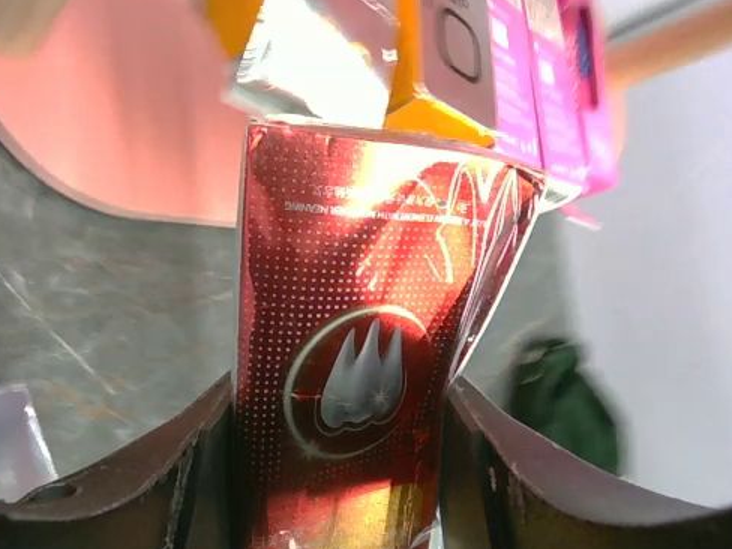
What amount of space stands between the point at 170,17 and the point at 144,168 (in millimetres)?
106

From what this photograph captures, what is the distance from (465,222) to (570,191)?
194 millimetres

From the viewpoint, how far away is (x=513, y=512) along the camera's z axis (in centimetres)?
7.3

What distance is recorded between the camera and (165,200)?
346 mm

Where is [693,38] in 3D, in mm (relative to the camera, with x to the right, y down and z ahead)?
(219, -158, 406)

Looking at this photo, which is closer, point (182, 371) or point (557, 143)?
point (557, 143)

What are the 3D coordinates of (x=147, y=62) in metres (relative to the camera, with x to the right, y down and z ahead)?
(-0.132, -0.128, 0.356)

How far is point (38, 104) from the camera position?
303mm

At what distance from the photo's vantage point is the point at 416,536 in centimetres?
12.9

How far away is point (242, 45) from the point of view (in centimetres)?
16.2

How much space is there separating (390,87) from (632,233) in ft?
2.169

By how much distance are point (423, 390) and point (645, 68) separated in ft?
1.308

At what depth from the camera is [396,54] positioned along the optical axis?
192 mm

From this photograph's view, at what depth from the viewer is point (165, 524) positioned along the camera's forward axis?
0.236 feet

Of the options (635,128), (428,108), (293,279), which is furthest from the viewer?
(635,128)

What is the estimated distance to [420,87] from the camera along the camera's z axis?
19.1cm

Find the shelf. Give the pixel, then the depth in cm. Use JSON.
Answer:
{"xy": [131, 111], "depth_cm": 34.1}

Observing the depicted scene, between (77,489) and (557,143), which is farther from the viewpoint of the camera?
(557,143)

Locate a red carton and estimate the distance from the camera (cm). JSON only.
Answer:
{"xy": [356, 246], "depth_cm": 10.7}
